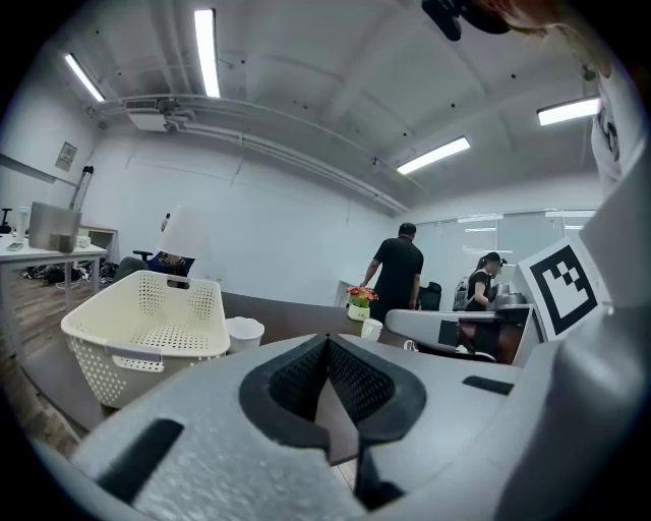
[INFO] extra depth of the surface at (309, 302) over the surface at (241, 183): 0.62m
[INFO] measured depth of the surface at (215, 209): 2.30m
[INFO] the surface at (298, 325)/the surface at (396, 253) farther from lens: the surface at (396, 253)
